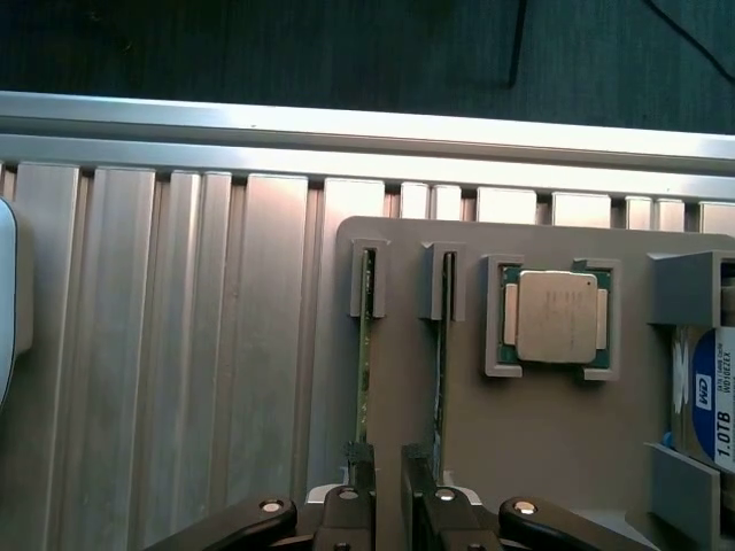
Quick one: how much further out is the point at 650,313 than the hard drive at 714,396? Answer in centimetres. Number only. Answer: 3.3
I'd like the distance from the camera to the square CPU chip at 557,316. Answer in centimetres. Number only. Answer: 21.1
Is the point at 303,495 less than 50 centimetres out from the lens? Answer: Yes
If I'm looking through this camera, how far away is the grey holder at 402,264? Answer in centimetres. Number only. Answer: 22.6
What is the depth value of the point at 209,297? Answer in centimetres. Number only. Answer: 23.1
Compute the depth of the point at 362,230 in camera coordinates. Answer in centimetres. Number only. Answer: 22.8
Roughly how far is the point at 312,324 from the grey holder at 402,264 in the actual scene? Answer in centimetres. Number only. Answer: 5.4
How far does the point at 229,444 lie from the point of view of this shot? Answer in centimetres. Number only. Answer: 22.6
